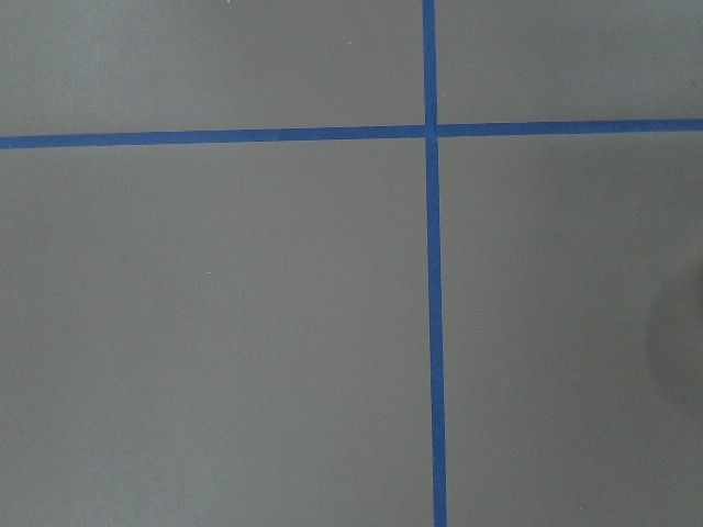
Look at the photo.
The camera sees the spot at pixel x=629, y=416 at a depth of 0.386 m.
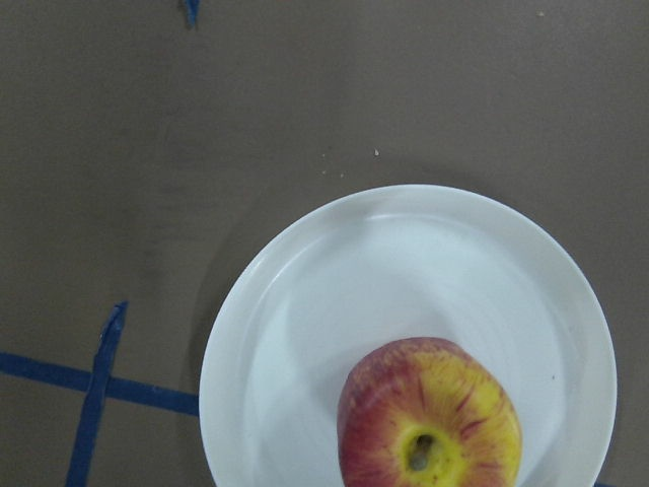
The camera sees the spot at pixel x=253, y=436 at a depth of 0.217 m.
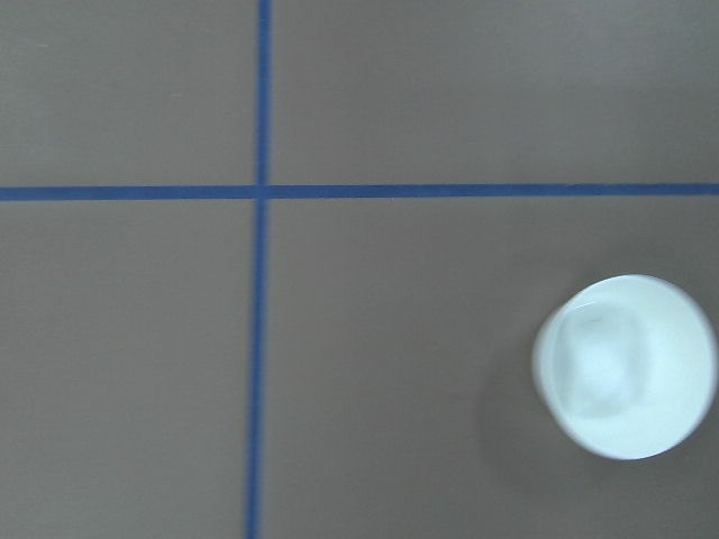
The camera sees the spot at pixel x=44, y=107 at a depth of 0.325 m.
